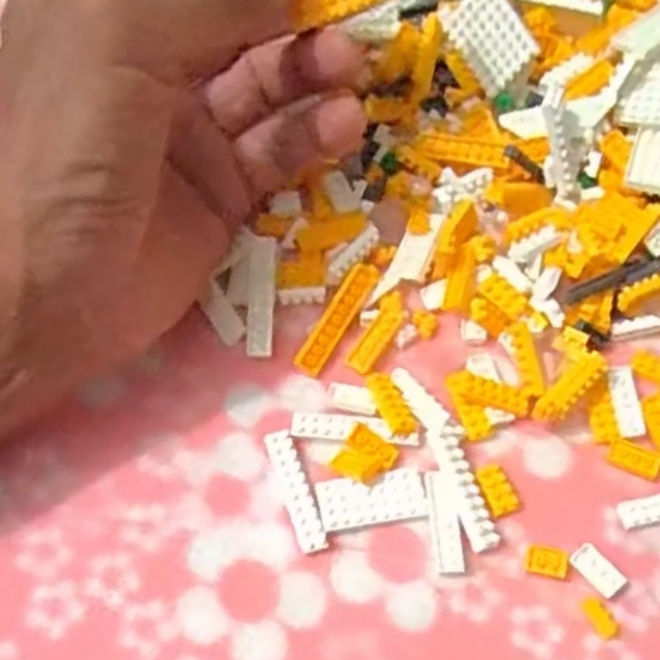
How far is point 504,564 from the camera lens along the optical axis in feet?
0.791

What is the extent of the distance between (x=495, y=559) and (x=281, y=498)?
6.7 cm

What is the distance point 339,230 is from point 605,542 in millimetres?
139

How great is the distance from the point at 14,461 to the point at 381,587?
11.8cm

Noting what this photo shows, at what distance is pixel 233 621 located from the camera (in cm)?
23.0

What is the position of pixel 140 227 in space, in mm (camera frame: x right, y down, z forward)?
(-51, -26, 237)

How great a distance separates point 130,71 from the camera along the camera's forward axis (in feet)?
0.721

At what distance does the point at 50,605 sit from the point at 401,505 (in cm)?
10.6

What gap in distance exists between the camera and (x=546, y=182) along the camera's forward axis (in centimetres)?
30.1

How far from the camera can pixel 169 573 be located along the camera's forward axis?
0.790 ft

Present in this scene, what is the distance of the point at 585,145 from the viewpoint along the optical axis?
0.311 m

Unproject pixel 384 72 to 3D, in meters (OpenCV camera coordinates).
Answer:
(0.020, -0.091, 0.327)

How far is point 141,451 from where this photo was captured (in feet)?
0.869

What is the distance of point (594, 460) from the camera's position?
26.2 centimetres

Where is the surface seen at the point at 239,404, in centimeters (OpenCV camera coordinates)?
(-2.9, 2.5, 27.5)

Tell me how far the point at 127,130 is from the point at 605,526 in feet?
0.573

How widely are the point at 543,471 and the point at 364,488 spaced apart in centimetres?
5.8

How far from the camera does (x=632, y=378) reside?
27.1cm
